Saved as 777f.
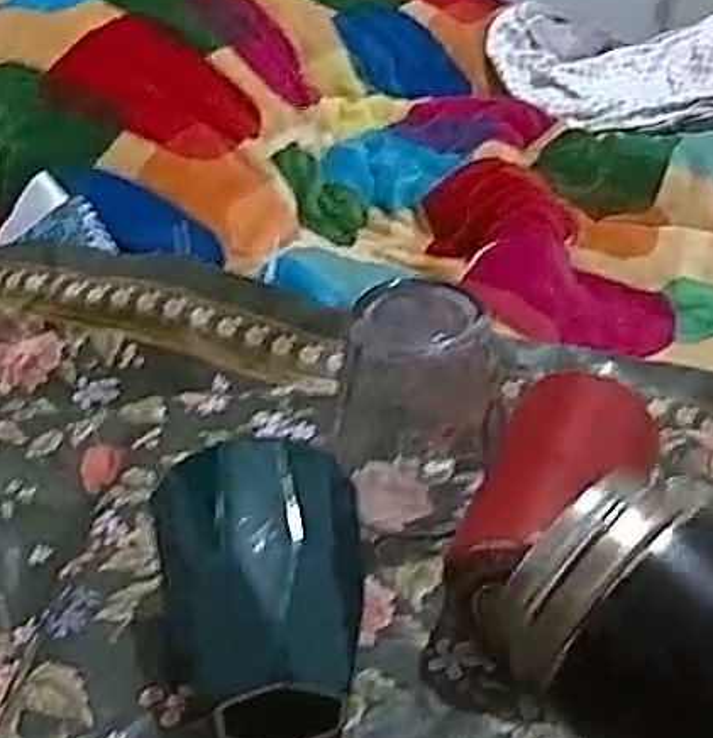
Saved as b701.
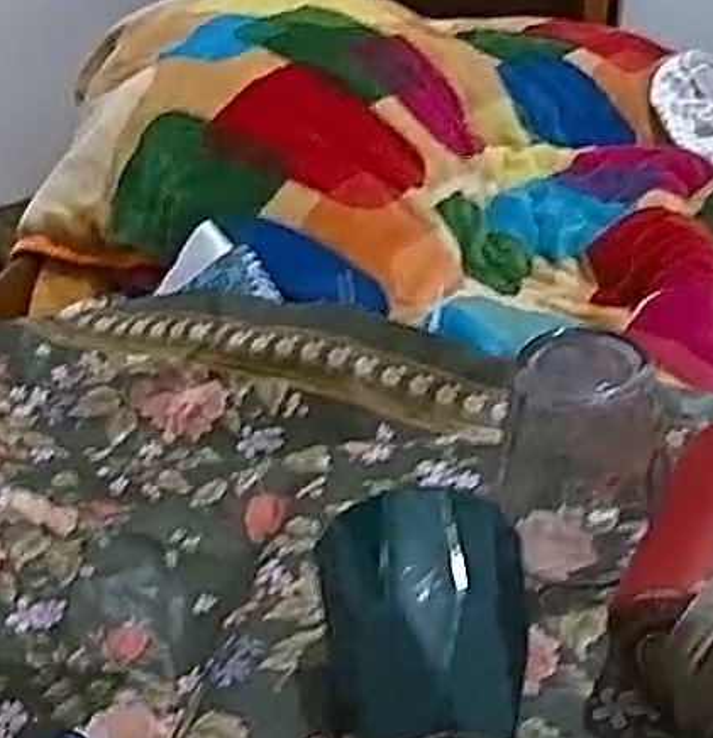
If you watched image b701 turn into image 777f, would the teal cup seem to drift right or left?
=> left
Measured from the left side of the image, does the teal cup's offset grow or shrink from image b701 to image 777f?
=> shrink
